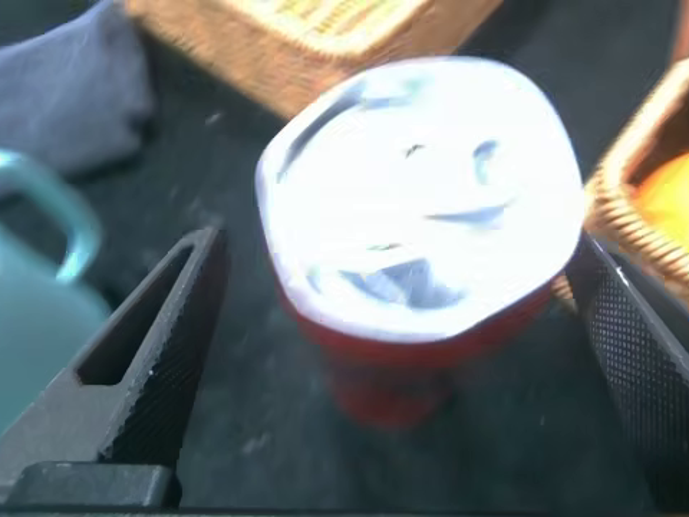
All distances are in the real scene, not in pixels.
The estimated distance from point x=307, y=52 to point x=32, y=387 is 164 millimetres.
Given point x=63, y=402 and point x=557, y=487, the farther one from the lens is point x=557, y=487.
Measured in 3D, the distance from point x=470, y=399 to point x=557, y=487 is 48 millimetres.
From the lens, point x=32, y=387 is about 154 millimetres away.
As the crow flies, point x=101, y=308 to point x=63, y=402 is 147 millimetres.
